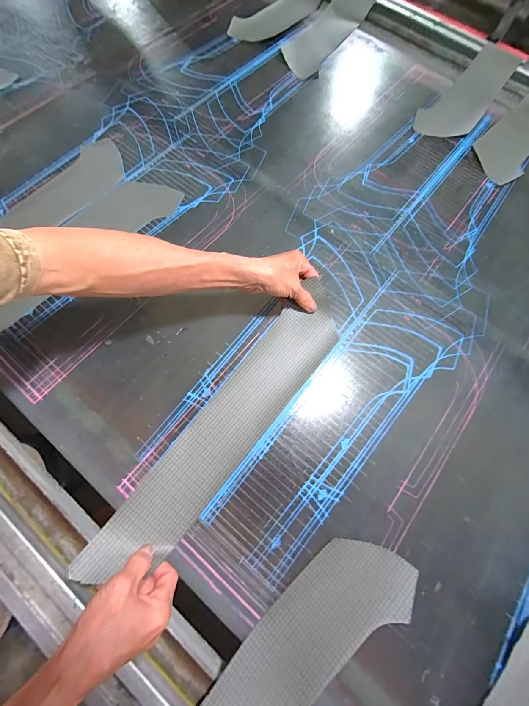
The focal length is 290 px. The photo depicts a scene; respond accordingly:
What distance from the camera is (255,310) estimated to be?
0.461 meters

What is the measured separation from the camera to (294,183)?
0.528 meters

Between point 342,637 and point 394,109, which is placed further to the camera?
point 394,109

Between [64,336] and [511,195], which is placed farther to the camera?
[511,195]

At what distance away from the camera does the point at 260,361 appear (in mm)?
440

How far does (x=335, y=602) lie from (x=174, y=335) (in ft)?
1.312

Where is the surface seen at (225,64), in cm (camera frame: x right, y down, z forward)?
(-8.6, -64.6, 62.6)

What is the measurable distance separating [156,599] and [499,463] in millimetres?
452

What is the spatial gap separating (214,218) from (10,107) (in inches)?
19.55

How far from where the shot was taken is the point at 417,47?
63.0 cm

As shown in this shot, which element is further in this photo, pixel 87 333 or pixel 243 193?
pixel 243 193

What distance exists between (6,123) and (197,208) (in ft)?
1.408

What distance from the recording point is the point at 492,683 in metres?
0.333

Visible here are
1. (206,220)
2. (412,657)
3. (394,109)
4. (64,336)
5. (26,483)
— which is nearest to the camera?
(412,657)

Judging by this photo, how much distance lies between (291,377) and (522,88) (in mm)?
793

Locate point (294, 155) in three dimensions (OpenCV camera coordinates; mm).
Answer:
(59, -384, 548)

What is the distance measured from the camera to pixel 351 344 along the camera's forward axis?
1.468ft

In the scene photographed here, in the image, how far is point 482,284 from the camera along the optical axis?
1.562ft

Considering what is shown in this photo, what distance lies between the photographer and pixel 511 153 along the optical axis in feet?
1.774

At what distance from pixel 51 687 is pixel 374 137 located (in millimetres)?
852

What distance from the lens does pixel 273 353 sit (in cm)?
44.1

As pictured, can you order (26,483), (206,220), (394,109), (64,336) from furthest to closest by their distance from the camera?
(394,109), (206,220), (64,336), (26,483)

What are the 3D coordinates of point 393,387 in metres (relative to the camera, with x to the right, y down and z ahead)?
(0.191, 0.049, 0.428)
